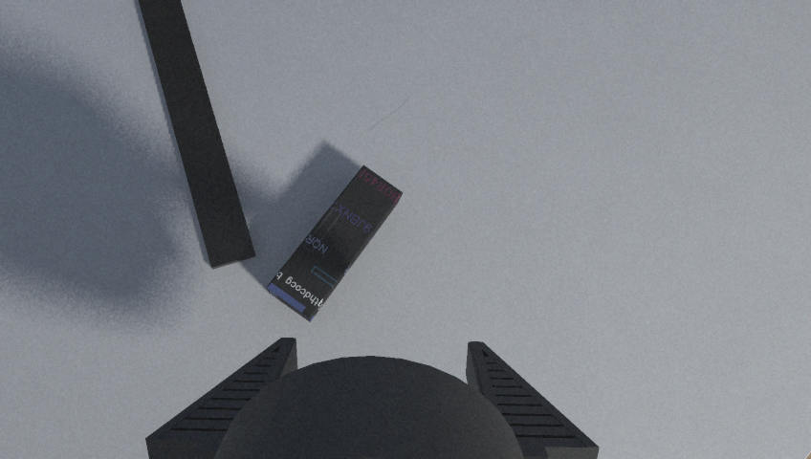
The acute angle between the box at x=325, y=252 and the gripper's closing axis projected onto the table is 57°.
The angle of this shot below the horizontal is 70°.
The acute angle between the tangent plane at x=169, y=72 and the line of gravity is 90°.
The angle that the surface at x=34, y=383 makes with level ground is 0°.
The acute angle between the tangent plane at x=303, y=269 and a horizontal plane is 0°.
